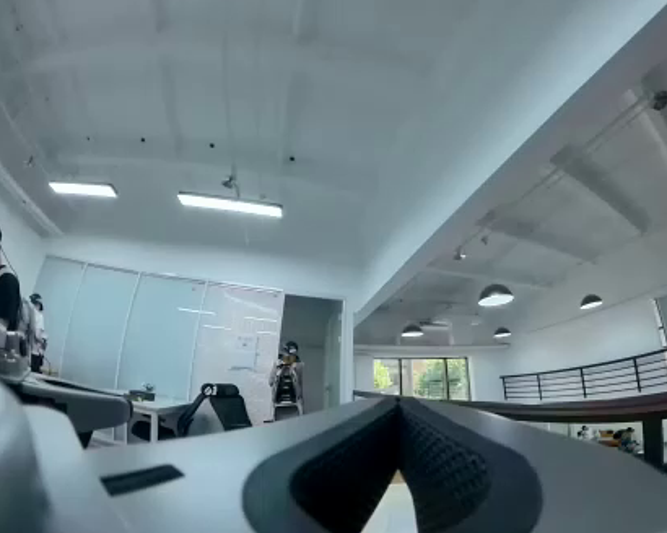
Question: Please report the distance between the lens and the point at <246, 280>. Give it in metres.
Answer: It's roughly 3.60 metres from the lens.

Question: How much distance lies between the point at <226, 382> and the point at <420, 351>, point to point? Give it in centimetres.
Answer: Estimated: 528 centimetres.

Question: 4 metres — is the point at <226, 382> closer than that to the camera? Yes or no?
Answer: yes

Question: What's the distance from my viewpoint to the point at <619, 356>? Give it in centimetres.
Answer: 289 centimetres.

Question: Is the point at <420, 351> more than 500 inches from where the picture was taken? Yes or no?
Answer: no

